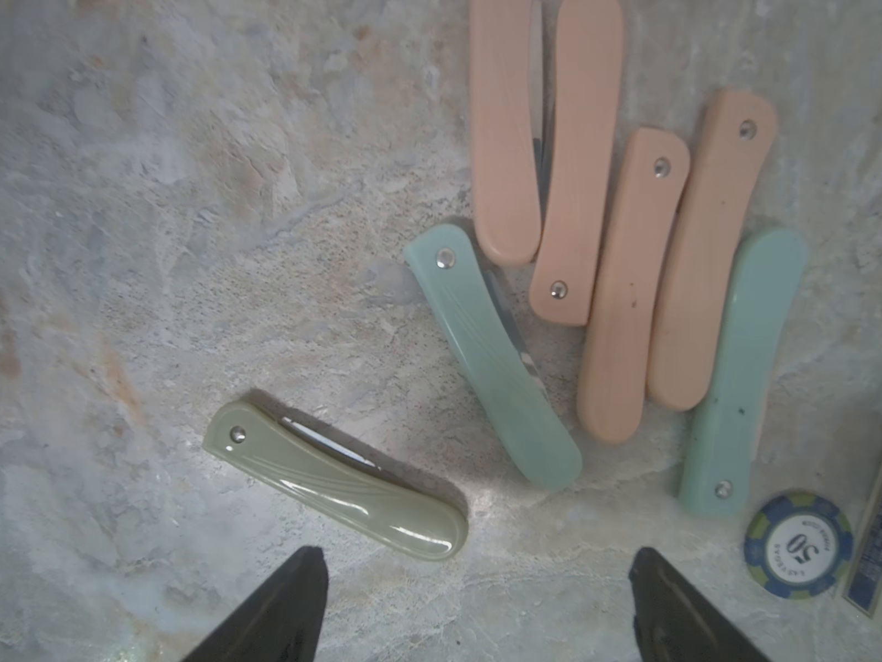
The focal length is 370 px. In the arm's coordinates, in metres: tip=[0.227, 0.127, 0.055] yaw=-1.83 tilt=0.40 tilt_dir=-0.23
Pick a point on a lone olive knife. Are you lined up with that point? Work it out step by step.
Lone olive knife: at (335, 481)
Spot straight below the gripper: (479, 479)
Error right in the picture ≈ -0.053 m
Error up in the picture ≈ 0.001 m
Picture right, in the arm's axes = (cos(yaw), sin(yaw)) = (cos(-1.83), sin(-1.83)) = (-0.256, -0.967)
Picture up, in the arm's axes = (-sin(yaw), cos(yaw)) = (0.967, -0.256)
Move = error right × picture right + error up × picture up = -0.053 × (-0.256, -0.967) + 0.001 × (0.967, -0.256) = (0.015, 0.051) m
New position = tip + move = (0.227, 0.127) + (0.015, 0.051) = (0.242, 0.178) m
Length of the move = √(0.015² + 0.051²) = 0.053 m
Lined up (within 0.02 m)? 0.053 ≥ 0.02, so no
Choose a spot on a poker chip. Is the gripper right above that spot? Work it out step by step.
Poker chip: at (798, 544)
Spot straight below the gripper: (479, 479)
Error right in the picture ≈ 0.124 m
Error up in the picture ≈ -0.022 m
Picture right, in the arm's axes = (cos(yaw), sin(yaw)) = (cos(-1.83), sin(-1.83)) = (-0.256, -0.967)
Picture up, in the arm's axes = (-sin(yaw), cos(yaw)) = (0.967, -0.256)
Move = error right × picture right + error up × picture up = 0.124 × (-0.256, -0.967) + (-0.022) × (0.967, -0.256) = (-0.053, -0.114) m
New position = tip + move = (0.227, 0.127) + (-0.053, -0.114) = (0.174, 0.013) m
Length of the move = √((-0.053)² + (-0.114)²) = 0.126 m
Lined up (within 0.02 m)? 0.126 ≥ 0.02, so no
